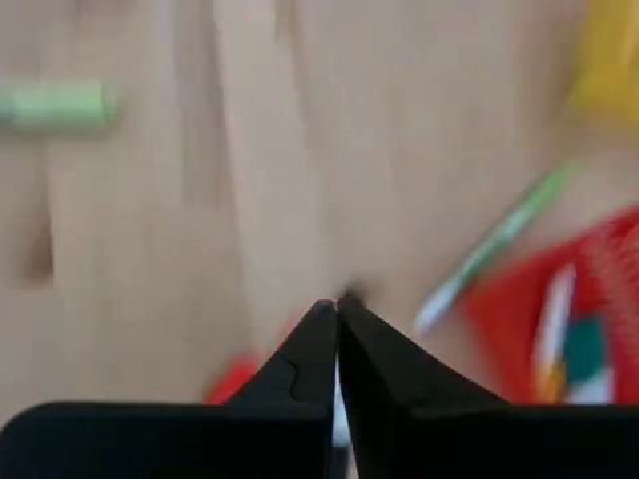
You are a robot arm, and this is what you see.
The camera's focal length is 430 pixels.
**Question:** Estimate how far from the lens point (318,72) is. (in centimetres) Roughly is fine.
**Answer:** 25

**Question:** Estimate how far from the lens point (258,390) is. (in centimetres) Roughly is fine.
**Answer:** 6

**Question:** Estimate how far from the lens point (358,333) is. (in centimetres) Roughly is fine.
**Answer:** 8

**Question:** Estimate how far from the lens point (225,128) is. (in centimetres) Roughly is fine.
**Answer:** 23

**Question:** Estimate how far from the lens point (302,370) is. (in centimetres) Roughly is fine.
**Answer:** 7

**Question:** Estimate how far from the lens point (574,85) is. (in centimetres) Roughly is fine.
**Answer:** 29

